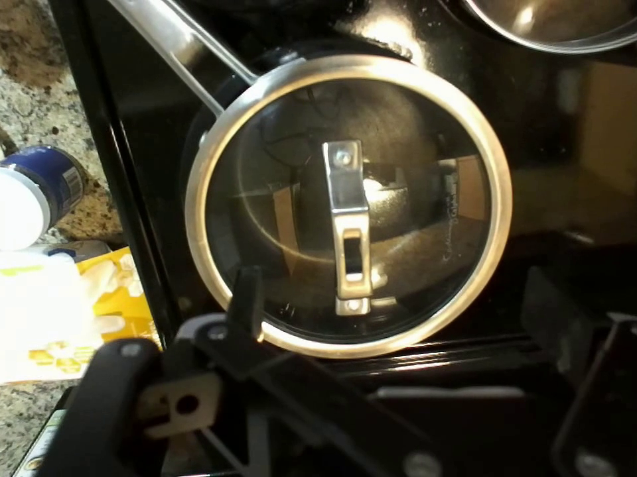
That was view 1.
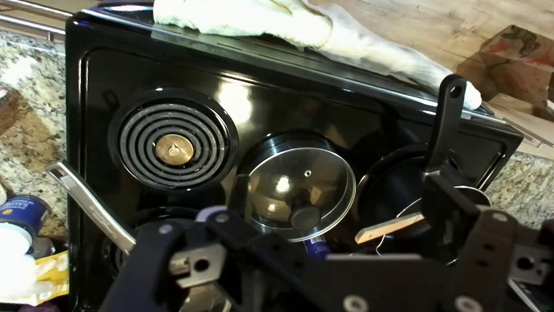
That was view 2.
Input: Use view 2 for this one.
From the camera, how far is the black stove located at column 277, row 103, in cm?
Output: 48 centimeters
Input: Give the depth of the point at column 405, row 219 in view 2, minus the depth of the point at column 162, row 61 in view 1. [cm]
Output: 11 centimeters
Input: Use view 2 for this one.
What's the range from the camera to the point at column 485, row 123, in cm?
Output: 60 centimeters
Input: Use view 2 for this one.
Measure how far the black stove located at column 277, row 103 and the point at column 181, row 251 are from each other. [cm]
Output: 40 centimeters
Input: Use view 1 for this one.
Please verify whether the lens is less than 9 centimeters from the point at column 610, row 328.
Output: No
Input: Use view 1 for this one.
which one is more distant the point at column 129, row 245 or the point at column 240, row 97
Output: The point at column 129, row 245
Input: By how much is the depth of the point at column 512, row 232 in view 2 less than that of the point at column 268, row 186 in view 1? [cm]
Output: 24 centimeters
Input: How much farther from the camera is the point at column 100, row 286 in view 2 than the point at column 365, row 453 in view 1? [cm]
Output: 53 centimeters
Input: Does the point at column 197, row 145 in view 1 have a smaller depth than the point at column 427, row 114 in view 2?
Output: Yes
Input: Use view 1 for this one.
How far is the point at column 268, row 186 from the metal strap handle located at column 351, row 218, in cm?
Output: 13 centimeters
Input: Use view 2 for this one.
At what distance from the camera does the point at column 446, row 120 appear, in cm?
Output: 42 centimeters
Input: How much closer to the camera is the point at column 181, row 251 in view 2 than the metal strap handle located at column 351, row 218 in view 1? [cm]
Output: 13 centimeters
